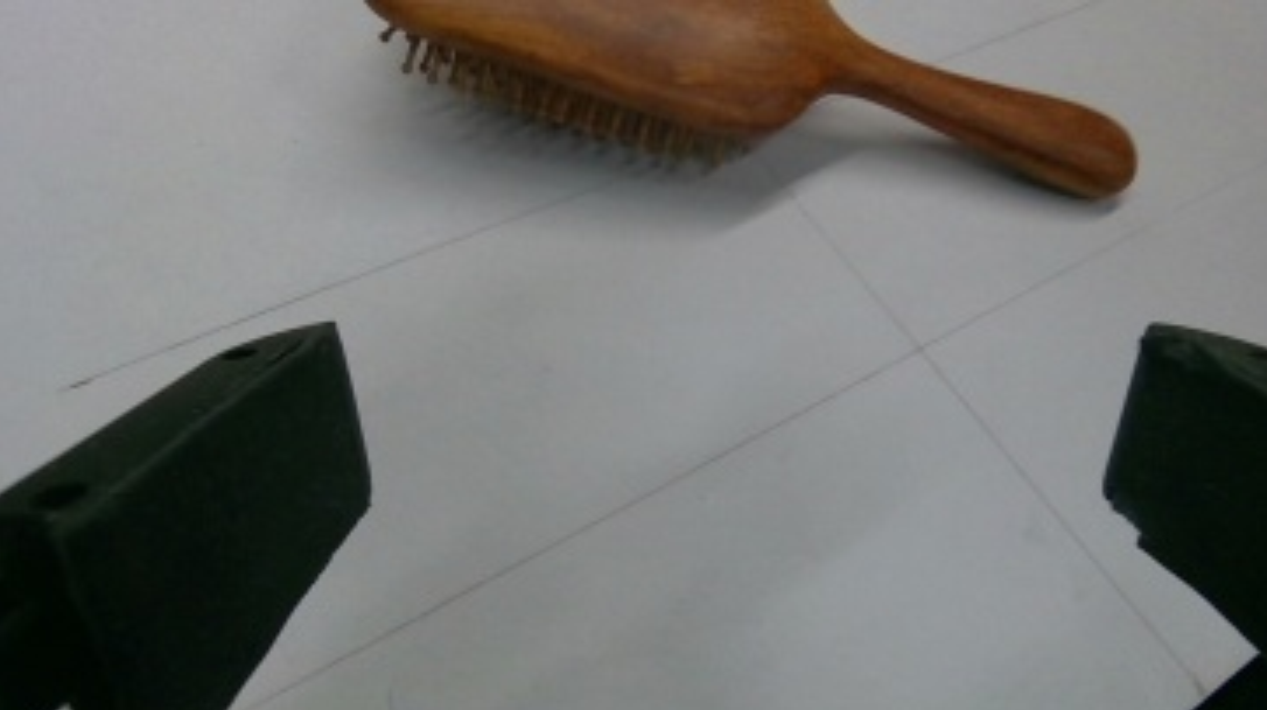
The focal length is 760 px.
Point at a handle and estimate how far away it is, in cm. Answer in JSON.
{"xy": [1030, 131], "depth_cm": 23.1}
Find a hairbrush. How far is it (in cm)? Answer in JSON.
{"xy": [673, 78], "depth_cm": 20.3}
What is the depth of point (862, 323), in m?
0.216
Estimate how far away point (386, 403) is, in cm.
18.9
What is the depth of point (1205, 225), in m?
0.247
